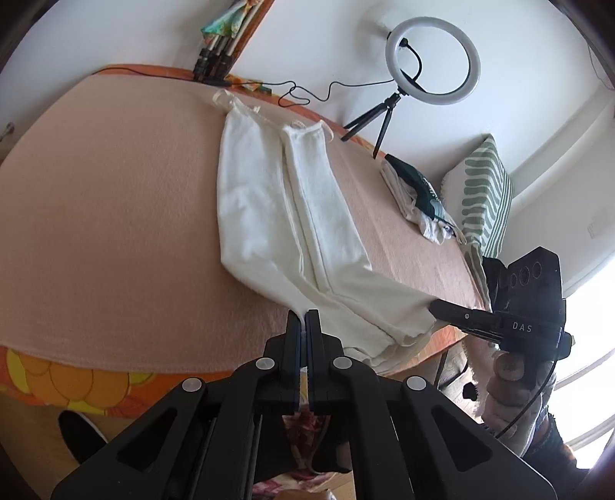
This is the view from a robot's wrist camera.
Work out whether point x=382, y=68 or point x=193, y=256 is the more distant one.
point x=382, y=68
Where in the image do you see the striped cushion, and how far from the camera (in m)?
x=484, y=188, 0.734 m
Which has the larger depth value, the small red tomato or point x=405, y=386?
can't see any small red tomato
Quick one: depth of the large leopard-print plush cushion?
large leopard-print plush cushion not found
